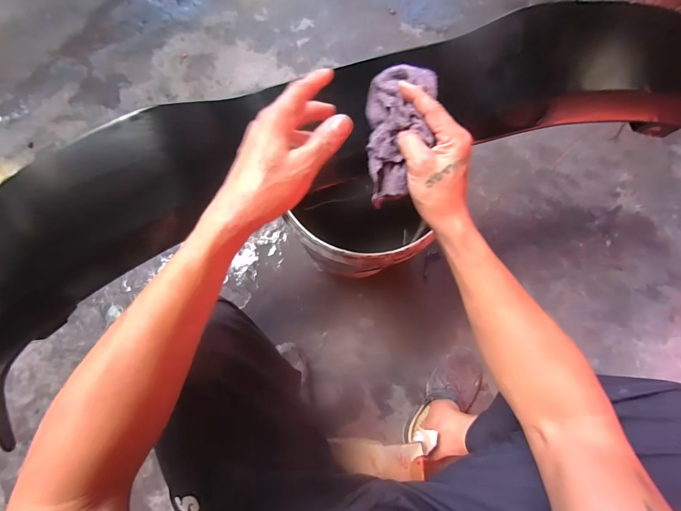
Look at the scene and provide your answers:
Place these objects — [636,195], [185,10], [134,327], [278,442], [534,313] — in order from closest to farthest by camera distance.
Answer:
[134,327] < [534,313] < [278,442] < [636,195] < [185,10]

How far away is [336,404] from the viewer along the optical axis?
0.752 m

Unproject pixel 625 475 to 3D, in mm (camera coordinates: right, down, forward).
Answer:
(227, 175, 253)

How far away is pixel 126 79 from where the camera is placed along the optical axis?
94.2cm

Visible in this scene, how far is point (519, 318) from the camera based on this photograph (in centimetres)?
32.6

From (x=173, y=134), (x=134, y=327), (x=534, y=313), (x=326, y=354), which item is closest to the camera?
(x=134, y=327)

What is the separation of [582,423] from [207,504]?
0.383 m

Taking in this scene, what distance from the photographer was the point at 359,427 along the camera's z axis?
748 millimetres

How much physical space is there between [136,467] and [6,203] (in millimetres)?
694

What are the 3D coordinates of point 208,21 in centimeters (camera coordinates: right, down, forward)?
(-41.0, -72.7, 98.7)

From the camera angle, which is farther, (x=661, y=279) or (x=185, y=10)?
(x=185, y=10)

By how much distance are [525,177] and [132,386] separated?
3.337 ft

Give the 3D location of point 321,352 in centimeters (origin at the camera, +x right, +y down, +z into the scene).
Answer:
(-4.7, 23.8, 78.1)

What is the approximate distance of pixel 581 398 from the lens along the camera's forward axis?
29.9 centimetres

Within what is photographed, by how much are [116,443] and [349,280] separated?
0.613 m

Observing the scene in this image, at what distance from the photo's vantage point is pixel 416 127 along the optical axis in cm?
34.7

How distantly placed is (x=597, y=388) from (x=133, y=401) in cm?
40.8

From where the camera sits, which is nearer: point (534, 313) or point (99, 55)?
point (534, 313)

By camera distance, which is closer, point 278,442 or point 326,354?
point 278,442

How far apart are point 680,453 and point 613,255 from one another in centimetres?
65.6

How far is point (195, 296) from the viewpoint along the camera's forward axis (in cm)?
25.8

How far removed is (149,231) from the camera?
0.453 metres

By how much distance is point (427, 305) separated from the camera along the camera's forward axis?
2.637 ft
